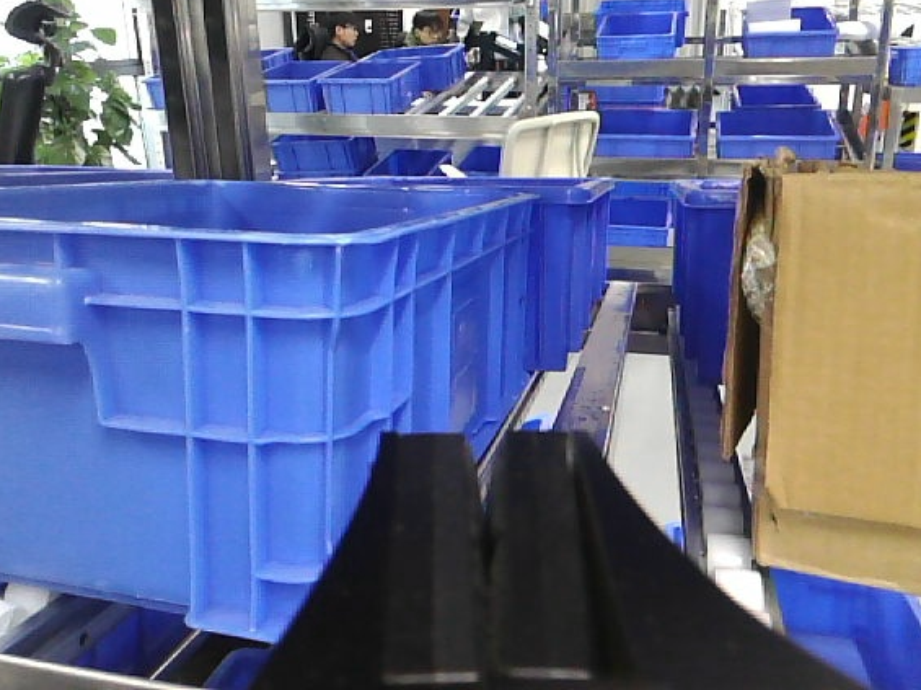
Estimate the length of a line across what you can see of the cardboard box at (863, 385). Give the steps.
Real size ~ 19.6 cm
Edge pixels: (863, 172), (863, 581)
Size in pixels = 581 - 172 = 409 px
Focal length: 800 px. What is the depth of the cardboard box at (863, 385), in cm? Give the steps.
Distance from the camera = focal length * real size / size in pixels = 800 * 19.6 / 409 = 38.3 cm
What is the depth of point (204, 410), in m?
0.32
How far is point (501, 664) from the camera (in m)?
0.07
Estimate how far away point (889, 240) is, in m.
0.36
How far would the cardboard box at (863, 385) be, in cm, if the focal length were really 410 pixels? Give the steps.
Distance from the camera = focal length * real size / size in pixels = 410 * 19.6 / 409 = 19.6 cm
